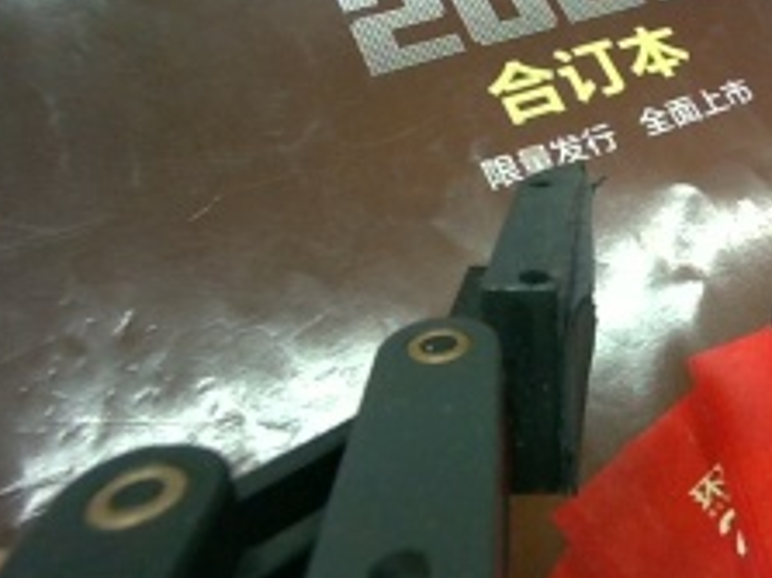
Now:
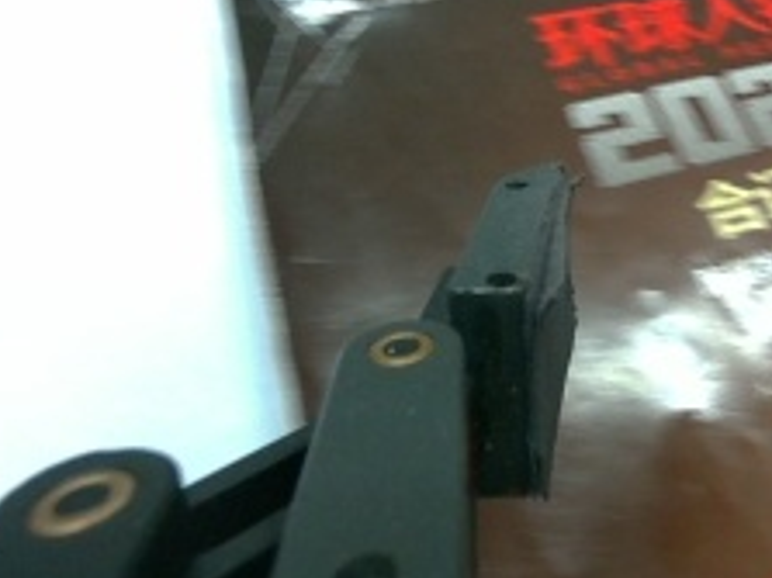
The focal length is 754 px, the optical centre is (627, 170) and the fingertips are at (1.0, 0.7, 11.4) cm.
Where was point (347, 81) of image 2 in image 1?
out of view
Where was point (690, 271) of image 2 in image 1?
[478, 162]
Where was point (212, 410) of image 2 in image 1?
out of view
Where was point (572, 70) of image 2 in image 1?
out of view
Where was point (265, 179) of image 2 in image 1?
out of view
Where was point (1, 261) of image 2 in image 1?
out of view
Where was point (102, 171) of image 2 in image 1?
out of view
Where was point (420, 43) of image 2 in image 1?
out of view
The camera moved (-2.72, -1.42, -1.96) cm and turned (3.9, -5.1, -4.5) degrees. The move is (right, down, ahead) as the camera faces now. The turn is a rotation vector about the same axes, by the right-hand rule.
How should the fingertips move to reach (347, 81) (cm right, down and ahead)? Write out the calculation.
In image 1: out of view, so can't triangulate
Estimated depth: about 15.9 cm
Right of the camera = (x - centre x) * depth / focal length = (347 - 627) * 15.9 / 754 = -5.9 cm
Down from the camera = (y - centre y) * depth / focal length = (81 - 170) * 15.9 / 754 = -1.9 cm
From the fingertips = (right, down, depth) - fingertips = (-5.9, -1.9, 15.9) - (1.0, 0.7, 11.4) = (-6.9, -2.6, 4.5) cm
Would the fingertips close on that exact spot? no
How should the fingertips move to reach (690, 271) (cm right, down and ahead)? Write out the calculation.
In image 1: (478, 162)
Lens distortion: small
Without the rotation = (478, 162) rotated by (-3.9, 5.1, 4.5) degrees = (546, 204)
Parallax in x = 546 - 690 = -144 px
Pixels from centre = 546 - 627 = -81 px
Depth = (focal length * move right - pixels from centre * move ahead) / parallax = (754 * (-2.72) - (-81) * (-1.96)) / (-144) = (-2050.88 - 158.76) / (-144) = -2209.64 / (-144) = 15.3 cm
Right of the camera = (x - centre x) * depth / focal length = (690 - 627) * 15.3 / 754 = 1.3 cm
Down from the camera = (y - centre y) * depth / focal length = (271 - 170) * 15.3 / 754 = 2.0 cm
From the fingertips = (right, down, depth) - fingertips = (1.3, 2.0, 15.3) - (1.0, 0.7, 11.4) = (0.3, 1.3, 3.9) cm
Would the fingertips close on that exact spot? no
